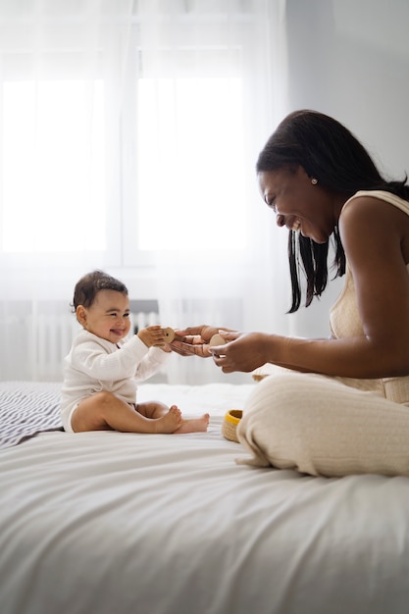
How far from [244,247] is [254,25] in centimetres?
126

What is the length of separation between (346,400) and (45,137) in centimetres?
282

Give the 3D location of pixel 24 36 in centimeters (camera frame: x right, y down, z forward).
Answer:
(-105, -157, 324)

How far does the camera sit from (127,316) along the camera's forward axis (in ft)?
5.22

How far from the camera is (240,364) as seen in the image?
106cm

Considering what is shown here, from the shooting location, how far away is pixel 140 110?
325 centimetres

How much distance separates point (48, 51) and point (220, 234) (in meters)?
1.45

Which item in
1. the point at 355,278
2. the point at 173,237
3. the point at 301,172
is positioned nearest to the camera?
the point at 355,278

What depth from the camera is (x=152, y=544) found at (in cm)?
69

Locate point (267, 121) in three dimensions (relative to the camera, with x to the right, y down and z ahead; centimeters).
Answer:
(35, -105, 314)

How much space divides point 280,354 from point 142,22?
2763 millimetres

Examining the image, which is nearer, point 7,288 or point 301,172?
point 301,172

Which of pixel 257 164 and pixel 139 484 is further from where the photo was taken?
pixel 257 164

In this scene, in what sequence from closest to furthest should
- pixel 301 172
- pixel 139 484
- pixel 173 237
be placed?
pixel 139 484, pixel 301 172, pixel 173 237

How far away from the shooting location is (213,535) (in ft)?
2.27

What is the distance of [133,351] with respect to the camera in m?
1.37

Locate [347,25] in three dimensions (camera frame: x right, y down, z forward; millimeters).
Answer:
(833, -1640, 3240)

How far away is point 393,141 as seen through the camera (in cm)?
321

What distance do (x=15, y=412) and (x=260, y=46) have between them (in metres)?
2.55

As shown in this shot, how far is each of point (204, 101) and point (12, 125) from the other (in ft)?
3.70

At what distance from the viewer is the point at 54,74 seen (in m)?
3.22

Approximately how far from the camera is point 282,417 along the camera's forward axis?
2.85ft
